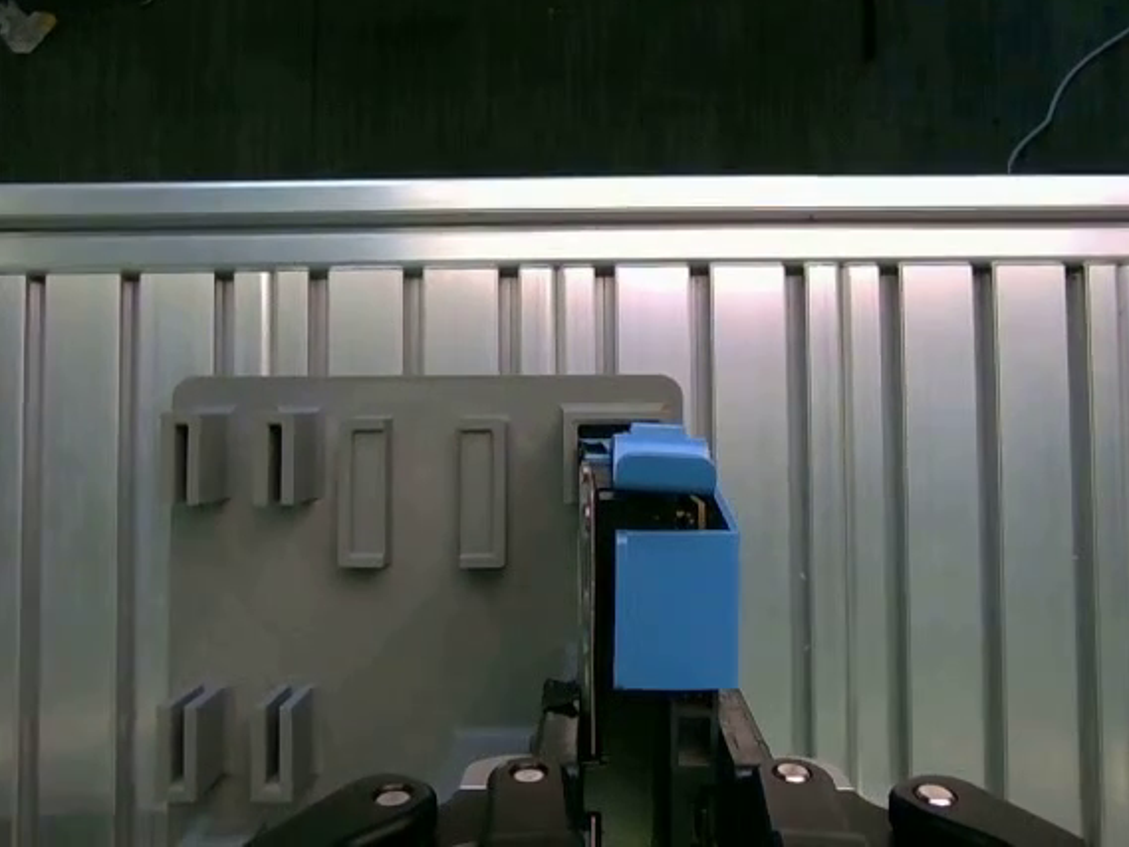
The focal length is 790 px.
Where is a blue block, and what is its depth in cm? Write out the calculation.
Position in the image: (677, 590)
Endpoints: (676, 532), (676, 691)
Span in the image = 691 − 532 = 159 px
True span ≈ 2.5 cm
Distance = focal length × true span / span in the image = 790 × 2.5 / 159 = 12.4 cm
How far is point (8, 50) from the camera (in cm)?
113.8
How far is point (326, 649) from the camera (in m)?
0.311
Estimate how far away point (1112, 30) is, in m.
1.186
